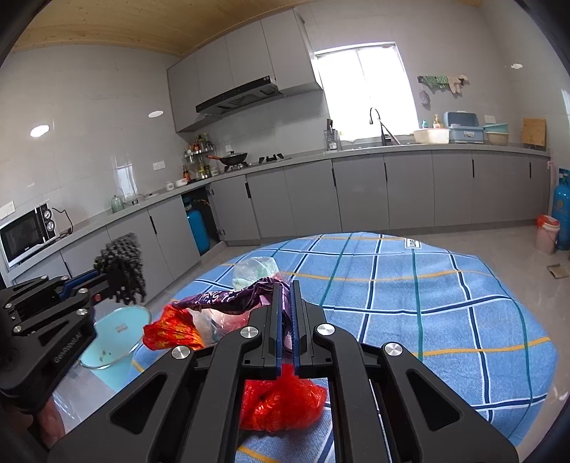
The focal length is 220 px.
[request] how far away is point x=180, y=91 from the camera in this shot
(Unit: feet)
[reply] 6.9
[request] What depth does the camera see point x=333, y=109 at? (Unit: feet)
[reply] 6.7
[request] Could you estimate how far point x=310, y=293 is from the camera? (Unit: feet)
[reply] 1.2
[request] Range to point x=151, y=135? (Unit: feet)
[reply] 6.6
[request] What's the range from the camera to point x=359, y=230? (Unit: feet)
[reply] 6.1
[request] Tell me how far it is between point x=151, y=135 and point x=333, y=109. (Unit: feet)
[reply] 6.7
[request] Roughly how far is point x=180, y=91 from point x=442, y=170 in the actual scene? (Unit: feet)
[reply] 9.6
